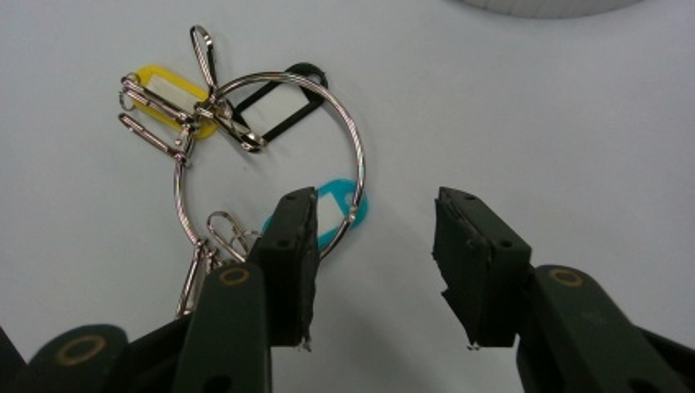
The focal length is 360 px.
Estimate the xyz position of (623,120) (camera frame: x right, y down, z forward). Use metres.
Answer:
(0.113, -0.031, 0.144)

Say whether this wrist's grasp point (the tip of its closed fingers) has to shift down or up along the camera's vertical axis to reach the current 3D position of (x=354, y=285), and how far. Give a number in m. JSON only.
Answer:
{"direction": "down", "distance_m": 0.032}

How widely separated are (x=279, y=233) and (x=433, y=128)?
98 mm

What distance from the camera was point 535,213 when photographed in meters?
0.146

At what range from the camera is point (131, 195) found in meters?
0.168

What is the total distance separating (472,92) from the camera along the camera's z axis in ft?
0.498

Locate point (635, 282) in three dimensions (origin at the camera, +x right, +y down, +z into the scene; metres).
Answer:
(0.114, 0.034, 0.140)

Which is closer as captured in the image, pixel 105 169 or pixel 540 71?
pixel 540 71

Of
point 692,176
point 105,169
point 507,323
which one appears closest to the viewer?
point 507,323

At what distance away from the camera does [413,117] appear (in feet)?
0.506

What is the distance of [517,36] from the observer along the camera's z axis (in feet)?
0.496

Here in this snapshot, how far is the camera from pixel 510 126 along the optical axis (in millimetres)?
149

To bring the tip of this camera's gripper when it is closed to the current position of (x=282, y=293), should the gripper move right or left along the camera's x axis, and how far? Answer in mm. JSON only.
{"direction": "left", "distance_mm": 22}

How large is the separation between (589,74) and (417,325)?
0.126m

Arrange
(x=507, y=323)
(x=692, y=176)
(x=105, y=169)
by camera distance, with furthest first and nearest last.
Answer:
(x=105, y=169) → (x=692, y=176) → (x=507, y=323)

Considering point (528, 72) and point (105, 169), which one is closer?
point (528, 72)

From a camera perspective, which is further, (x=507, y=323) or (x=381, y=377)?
(x=381, y=377)

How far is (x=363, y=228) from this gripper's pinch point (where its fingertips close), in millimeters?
42

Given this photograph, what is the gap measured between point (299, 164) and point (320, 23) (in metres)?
0.065

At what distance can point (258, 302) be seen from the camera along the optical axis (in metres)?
0.062

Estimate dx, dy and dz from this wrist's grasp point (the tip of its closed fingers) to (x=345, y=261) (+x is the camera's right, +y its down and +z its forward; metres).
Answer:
(-0.010, 0.021, 0.041)

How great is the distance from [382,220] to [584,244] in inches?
3.21

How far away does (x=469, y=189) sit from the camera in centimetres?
15.0

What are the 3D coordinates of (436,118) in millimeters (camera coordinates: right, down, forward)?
(39, -33, 153)

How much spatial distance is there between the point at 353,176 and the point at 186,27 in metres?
0.109

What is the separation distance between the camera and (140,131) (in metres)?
0.166

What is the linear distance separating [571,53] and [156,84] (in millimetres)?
184
